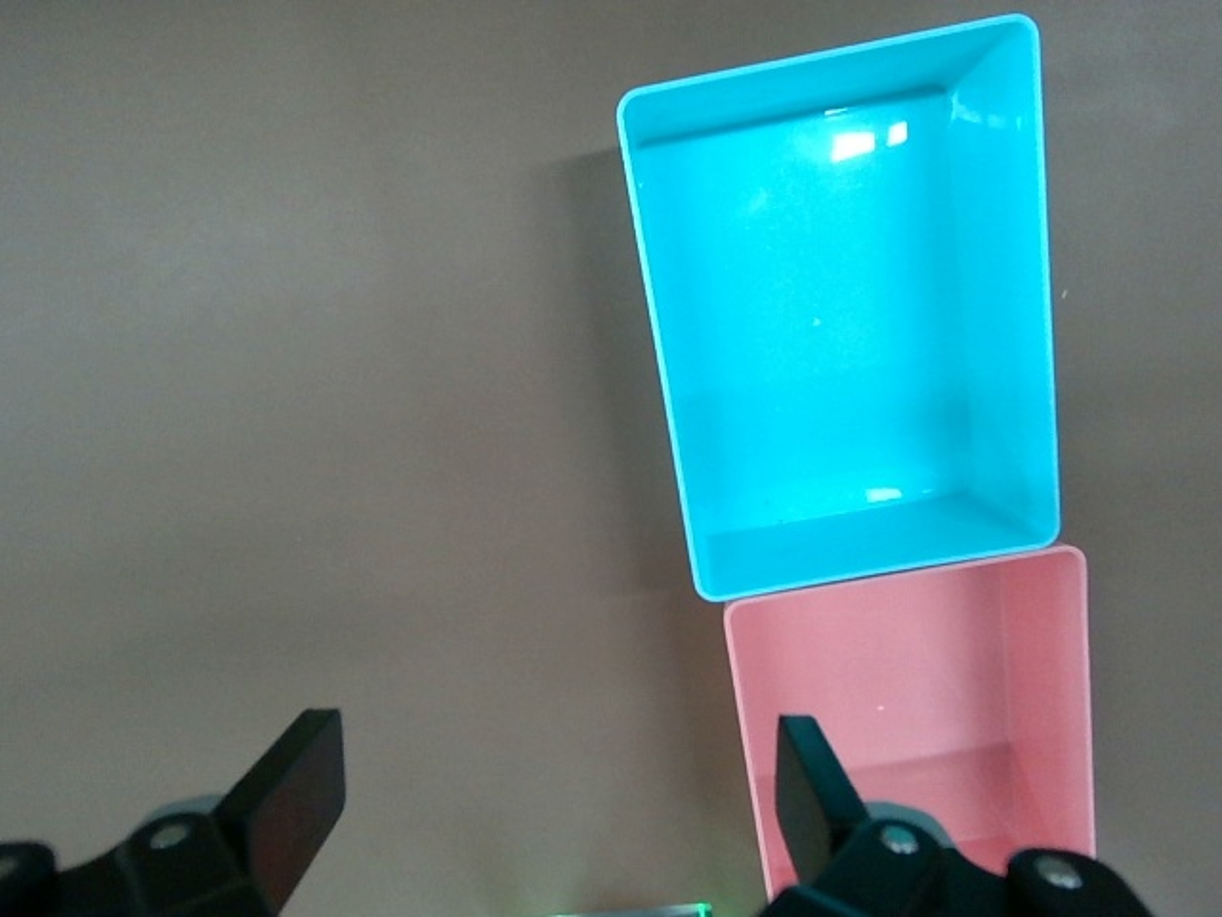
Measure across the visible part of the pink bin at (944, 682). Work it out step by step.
Real size ≈ 26.0 cm
Edge pixels: (744, 752), (1088, 698)
Size in the image = √((1088 - 744)² + (752 - 698)²) = 348 px
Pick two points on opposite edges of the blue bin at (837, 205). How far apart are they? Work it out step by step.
Real size ≈ 25.3 cm
Edge pixels: (656, 343), (1046, 278)
Size in the image = √((1046 - 656)² + (343 - 278)²) = 395 px
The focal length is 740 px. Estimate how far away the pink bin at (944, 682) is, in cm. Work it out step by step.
Distance from the camera = focal length · real size / size in the image = 740 · 26.0 / 348 = 55.3 cm
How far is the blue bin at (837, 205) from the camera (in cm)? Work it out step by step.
Distance from the camera = focal length · real size / size in the image = 740 · 25.3 / 395 = 47.4 cm
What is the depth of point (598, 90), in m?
0.510
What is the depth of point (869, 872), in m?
0.098
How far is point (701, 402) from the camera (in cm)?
55.8
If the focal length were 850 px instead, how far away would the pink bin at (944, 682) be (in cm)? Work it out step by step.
Distance from the camera = focal length · real size / size in the image = 850 · 26.0 / 348 = 63.5 cm
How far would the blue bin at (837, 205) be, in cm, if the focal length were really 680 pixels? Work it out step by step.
Distance from the camera = focal length · real size / size in the image = 680 · 25.3 / 395 = 43.6 cm
